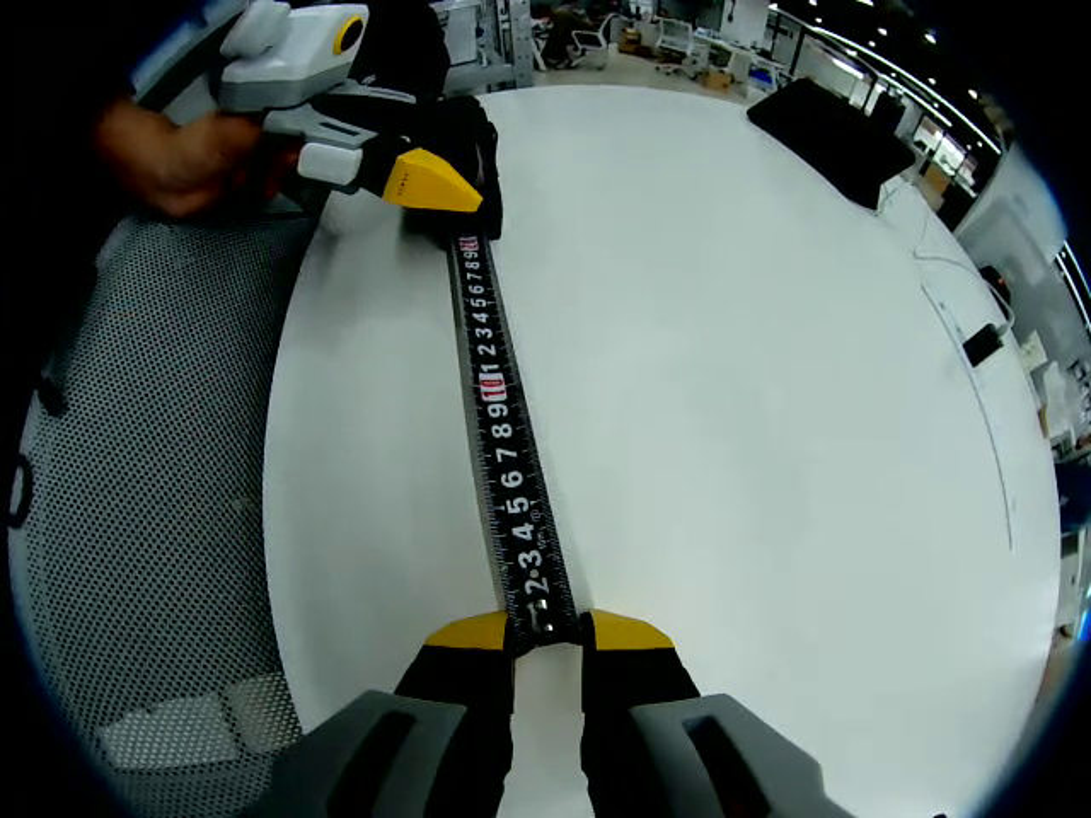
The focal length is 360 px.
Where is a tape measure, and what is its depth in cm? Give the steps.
Location: (517, 515)
Opposite edges: (473, 449), (533, 434)
Size in pixels = sqrt((533 - 473)^2 + (449 - 434)^2) = 62 px
True size ≈ 2.2 cm
Depth = focal length * true size / size in pixels = 360 * 2.2 / 62 = 12.8 cm
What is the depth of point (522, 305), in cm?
17.6
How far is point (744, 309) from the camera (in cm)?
17.5
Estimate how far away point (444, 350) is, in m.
0.168
